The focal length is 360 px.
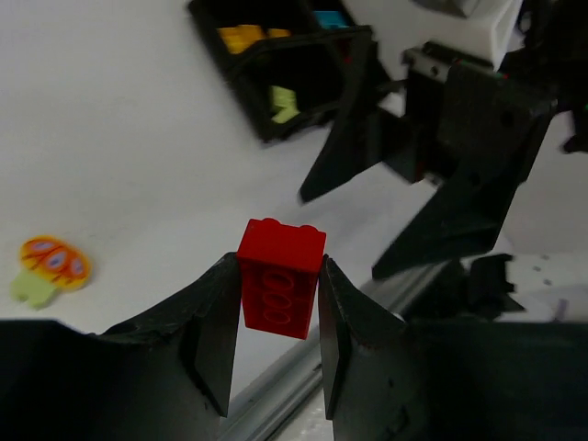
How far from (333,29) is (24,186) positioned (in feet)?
1.658

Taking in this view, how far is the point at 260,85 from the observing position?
58.6 centimetres

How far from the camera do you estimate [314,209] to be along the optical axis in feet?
1.844

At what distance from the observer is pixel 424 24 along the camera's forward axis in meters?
0.210

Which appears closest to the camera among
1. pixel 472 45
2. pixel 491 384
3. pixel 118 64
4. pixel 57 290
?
pixel 491 384

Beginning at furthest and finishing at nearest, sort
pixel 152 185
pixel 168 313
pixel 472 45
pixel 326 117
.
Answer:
pixel 326 117 > pixel 152 185 > pixel 472 45 > pixel 168 313

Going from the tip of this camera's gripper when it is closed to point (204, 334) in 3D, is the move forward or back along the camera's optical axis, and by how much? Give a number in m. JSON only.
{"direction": "back", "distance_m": 0.065}

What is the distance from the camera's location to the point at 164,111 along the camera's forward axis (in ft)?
1.596

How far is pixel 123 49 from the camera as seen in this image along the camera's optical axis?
48.7 centimetres

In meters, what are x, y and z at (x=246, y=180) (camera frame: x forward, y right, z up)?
(0.516, -0.068, 0.062)

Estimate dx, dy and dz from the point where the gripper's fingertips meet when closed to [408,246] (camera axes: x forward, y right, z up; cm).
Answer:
(4.6, 6.8, 0.4)

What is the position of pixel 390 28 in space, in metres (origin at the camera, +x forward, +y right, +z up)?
(0.779, 0.211, 0.427)

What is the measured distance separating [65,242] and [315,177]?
0.291 metres

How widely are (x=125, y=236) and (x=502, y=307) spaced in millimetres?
509

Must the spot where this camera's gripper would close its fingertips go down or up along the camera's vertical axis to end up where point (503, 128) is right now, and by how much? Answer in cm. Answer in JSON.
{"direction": "up", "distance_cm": 6.5}

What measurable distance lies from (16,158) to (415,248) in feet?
1.361

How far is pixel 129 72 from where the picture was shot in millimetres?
480

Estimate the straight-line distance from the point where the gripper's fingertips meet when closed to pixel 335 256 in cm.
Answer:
41.2

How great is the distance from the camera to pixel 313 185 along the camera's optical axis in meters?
0.253

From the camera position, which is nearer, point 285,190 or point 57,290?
point 57,290

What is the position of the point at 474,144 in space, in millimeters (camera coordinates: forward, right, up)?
(199, 100, 44)

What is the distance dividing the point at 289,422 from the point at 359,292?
1.322ft

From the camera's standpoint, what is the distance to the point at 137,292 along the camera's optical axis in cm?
39.7

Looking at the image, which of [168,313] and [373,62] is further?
[373,62]

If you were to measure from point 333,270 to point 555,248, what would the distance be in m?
0.810

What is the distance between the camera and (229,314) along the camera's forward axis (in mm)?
115

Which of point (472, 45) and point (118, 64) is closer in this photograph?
point (472, 45)
